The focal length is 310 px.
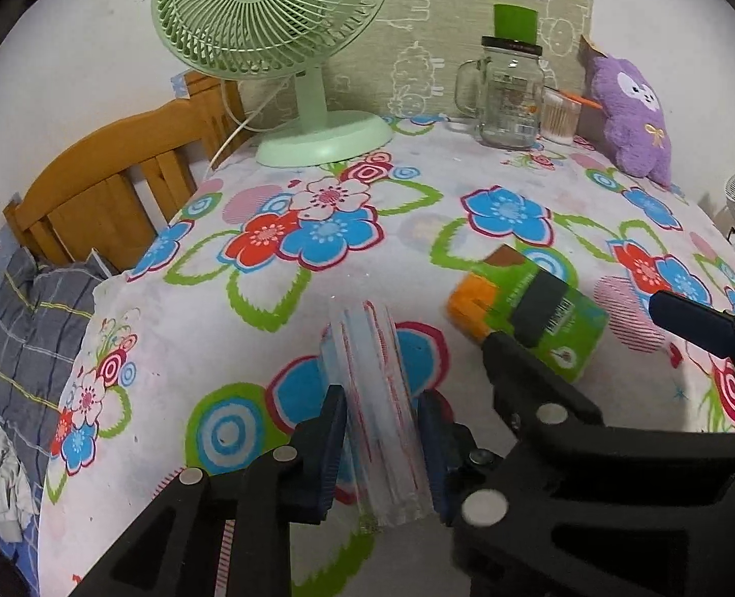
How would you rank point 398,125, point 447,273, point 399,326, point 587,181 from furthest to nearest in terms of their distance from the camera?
1. point 398,125
2. point 587,181
3. point 447,273
4. point 399,326

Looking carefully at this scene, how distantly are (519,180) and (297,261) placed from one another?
21.9 centimetres

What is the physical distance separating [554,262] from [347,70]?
1.322ft

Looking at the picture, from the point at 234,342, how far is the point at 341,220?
12.0 cm

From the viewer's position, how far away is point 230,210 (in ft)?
0.869

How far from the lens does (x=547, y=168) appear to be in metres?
0.282

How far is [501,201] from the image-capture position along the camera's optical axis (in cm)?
23.4

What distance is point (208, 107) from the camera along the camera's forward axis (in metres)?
0.368

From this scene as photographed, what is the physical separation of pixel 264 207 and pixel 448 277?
0.174 m

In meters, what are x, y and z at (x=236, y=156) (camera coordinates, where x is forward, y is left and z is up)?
(0.372, 0.181, 0.196)

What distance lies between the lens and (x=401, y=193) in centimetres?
25.1

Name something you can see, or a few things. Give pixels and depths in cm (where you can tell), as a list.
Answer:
- tablecloth (478, 174): 27.0 cm
- clear packet (376, 408)

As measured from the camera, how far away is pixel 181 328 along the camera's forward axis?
17.1 cm

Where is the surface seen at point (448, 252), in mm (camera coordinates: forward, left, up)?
(195, -52, 30)

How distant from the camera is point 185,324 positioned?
17.3 centimetres

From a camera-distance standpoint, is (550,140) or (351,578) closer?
(351,578)

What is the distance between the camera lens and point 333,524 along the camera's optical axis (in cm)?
9.7

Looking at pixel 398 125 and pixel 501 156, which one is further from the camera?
pixel 398 125
